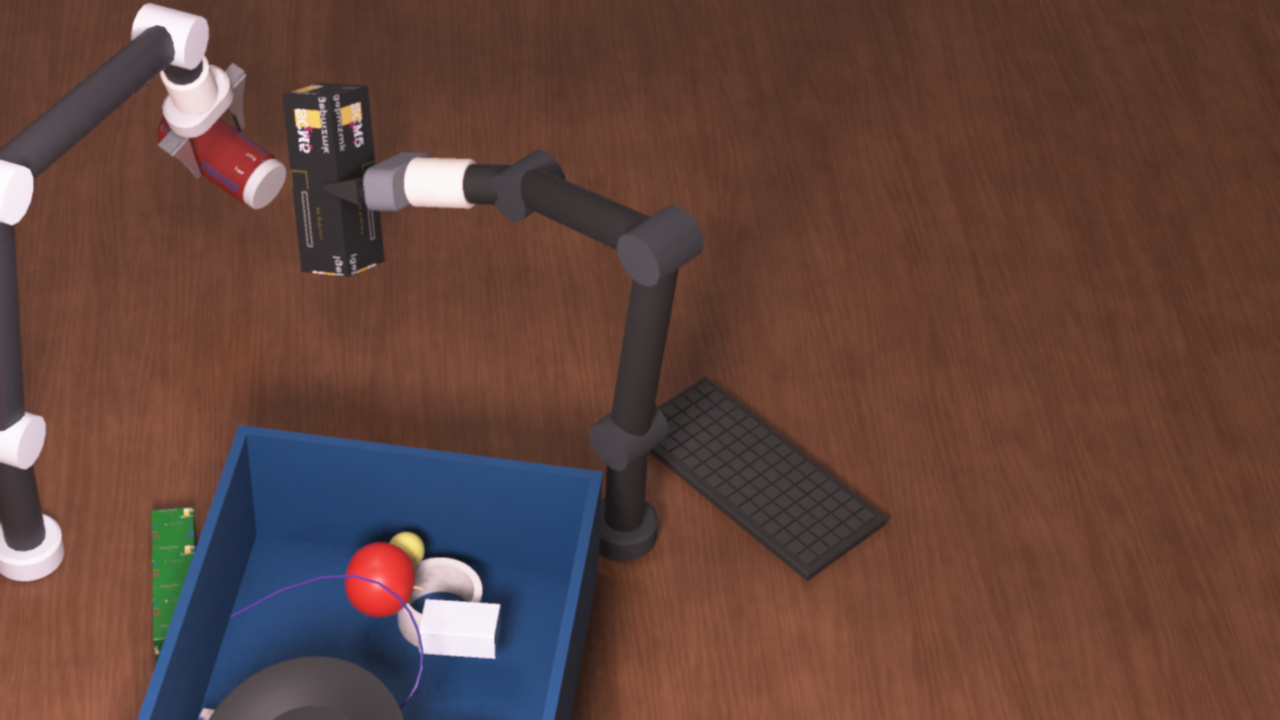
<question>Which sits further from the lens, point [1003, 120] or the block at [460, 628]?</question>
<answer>Point [1003, 120]</answer>
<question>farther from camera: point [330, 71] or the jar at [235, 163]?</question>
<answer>Point [330, 71]</answer>
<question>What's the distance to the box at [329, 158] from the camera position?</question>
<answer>Around 2.8 m</answer>
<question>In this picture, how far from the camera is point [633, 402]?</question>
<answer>Around 2.6 m</answer>
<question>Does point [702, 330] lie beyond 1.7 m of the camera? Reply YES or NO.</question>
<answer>YES</answer>
